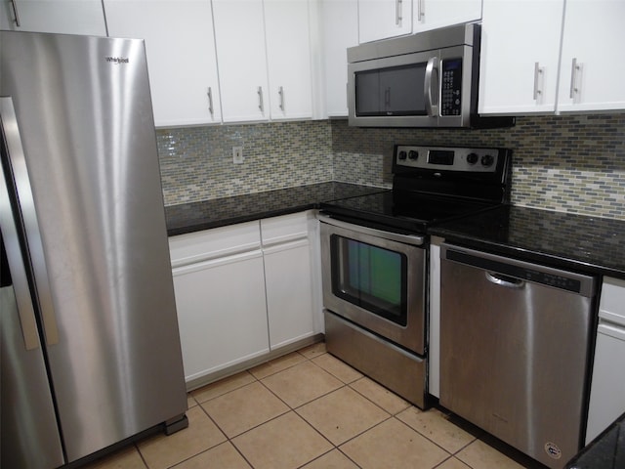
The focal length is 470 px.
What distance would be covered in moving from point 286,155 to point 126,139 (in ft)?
4.67

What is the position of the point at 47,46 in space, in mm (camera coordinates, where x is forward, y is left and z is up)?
(1516, 855, 606)

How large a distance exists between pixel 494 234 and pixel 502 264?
0.15m

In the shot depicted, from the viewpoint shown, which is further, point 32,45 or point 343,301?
point 343,301

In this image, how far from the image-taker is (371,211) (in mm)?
2229

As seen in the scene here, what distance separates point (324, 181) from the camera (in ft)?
10.7

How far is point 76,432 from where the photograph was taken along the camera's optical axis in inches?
72.0

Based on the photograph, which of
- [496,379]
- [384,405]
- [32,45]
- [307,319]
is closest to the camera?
[32,45]

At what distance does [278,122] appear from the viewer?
288cm

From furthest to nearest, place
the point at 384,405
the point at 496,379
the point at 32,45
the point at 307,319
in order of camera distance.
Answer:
the point at 307,319
the point at 384,405
the point at 496,379
the point at 32,45

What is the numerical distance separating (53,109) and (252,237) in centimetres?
110

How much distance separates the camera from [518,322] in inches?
66.3

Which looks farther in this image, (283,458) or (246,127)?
(246,127)

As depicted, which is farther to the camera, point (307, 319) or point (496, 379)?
point (307, 319)

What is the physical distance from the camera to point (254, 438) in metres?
2.09

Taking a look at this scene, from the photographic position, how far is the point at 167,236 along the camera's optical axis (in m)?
1.92

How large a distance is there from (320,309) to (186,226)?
98 centimetres

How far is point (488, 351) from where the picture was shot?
182cm

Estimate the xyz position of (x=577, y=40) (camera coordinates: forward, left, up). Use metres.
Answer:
(1.63, -0.92, 0.67)

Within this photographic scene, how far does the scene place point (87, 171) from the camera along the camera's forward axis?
1646 mm

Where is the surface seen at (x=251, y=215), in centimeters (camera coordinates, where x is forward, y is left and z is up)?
(238, 31, 10)

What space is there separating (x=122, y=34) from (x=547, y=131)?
1.92 m

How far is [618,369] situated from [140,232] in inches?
67.2
